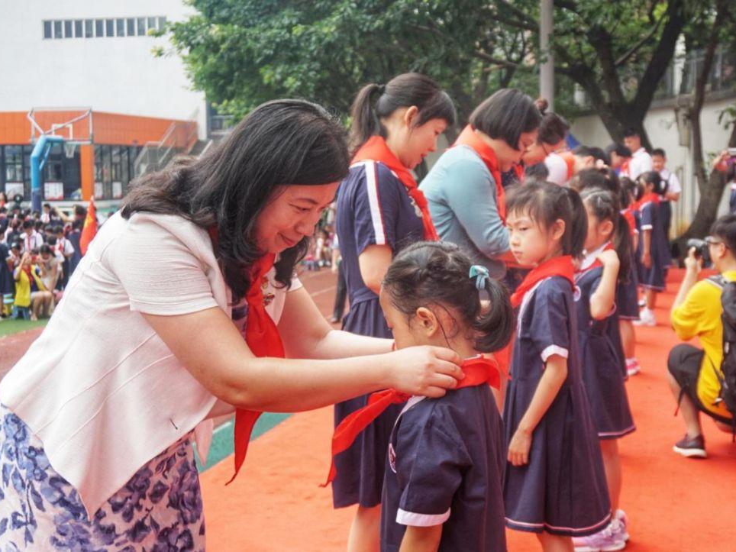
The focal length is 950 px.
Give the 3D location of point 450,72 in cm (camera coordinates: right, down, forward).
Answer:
(121, -301, 1398)

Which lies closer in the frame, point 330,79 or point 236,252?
point 236,252

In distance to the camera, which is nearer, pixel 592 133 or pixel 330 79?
pixel 330 79

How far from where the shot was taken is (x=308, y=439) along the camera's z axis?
548 centimetres

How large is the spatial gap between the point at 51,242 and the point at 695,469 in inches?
495

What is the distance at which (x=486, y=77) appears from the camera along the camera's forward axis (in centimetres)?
1819

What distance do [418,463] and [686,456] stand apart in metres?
3.40

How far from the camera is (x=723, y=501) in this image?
434cm

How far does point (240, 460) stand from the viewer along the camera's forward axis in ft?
6.74

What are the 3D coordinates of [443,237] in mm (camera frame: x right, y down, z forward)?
(286, -148, 3604)

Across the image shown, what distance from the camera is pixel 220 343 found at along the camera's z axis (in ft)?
5.74

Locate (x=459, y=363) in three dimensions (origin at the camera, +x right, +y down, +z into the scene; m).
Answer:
(0.18, 0.18, 1.90)

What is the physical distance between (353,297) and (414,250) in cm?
112

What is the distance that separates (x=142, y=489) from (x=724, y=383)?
358 cm

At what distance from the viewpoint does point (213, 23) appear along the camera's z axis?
16.1 m

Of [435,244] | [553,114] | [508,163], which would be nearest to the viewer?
[435,244]

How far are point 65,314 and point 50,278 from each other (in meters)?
13.2

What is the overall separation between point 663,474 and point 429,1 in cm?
1014

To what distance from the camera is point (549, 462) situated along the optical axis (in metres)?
3.15

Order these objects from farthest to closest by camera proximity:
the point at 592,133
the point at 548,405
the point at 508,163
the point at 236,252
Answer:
the point at 592,133 > the point at 508,163 > the point at 548,405 > the point at 236,252

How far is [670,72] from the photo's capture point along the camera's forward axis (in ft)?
65.6

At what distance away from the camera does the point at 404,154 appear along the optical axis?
320 centimetres

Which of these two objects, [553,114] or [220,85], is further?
[220,85]
